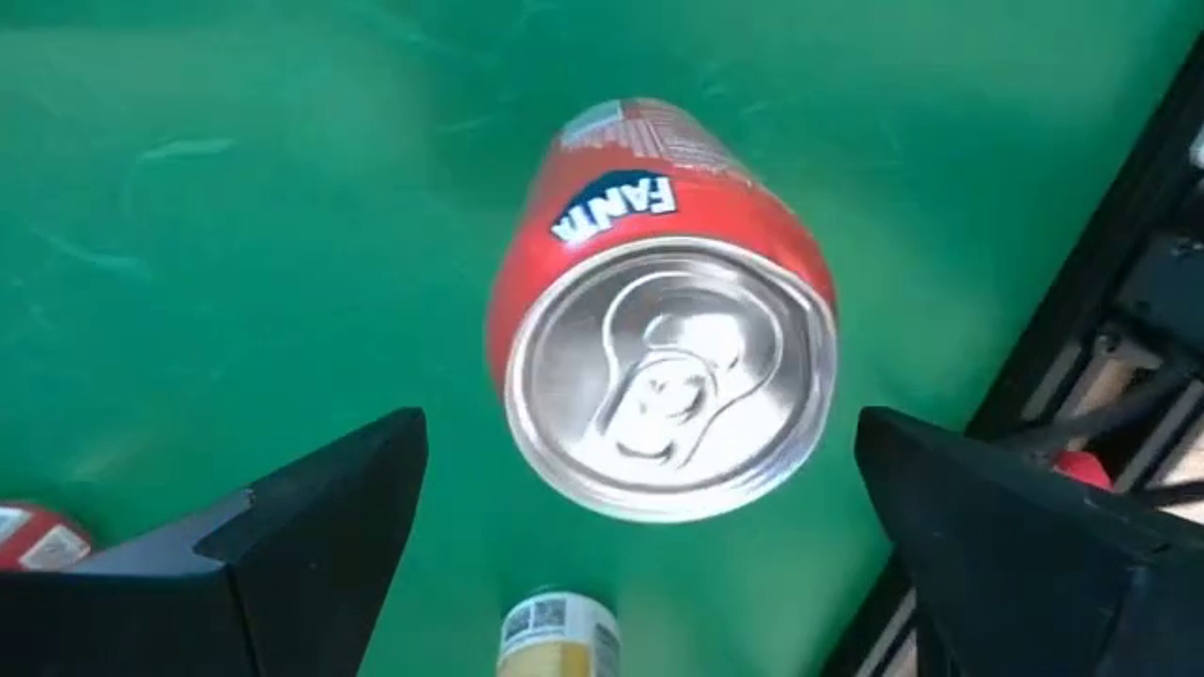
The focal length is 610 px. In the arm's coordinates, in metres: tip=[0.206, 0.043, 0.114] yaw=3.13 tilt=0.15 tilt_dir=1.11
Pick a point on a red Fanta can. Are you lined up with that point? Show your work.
Red Fanta can: pixel (663, 384)
Where the gripper would land: (657, 442)
Offset right in the picture ≈ 0.000 m
Offset up in the picture ≈ 0.012 m
Picture right, in the arm's axes = (cos(yaw), sin(yaw)) = (cos(3.13), sin(3.13)) = (-1.000, 0.012)
Picture up, in the arm's axes = (-sin(yaw), cos(yaw)) = (-0.012, -1.000)
Move = offset right × picture right + offset up × picture up = 0.000 × (-1.000, 0.012) + 0.012 × (-0.012, -1.000) = (0.000, -0.012) m
Goal = tip + move = (0.206, 0.043) + (0.000, -0.012) = (0.206, 0.031) m
Length of the move = √(0.000² + (-0.012)²) = 0.012 m
Lined up (within 0.02 m)? 0.012 < 0.02, so yes
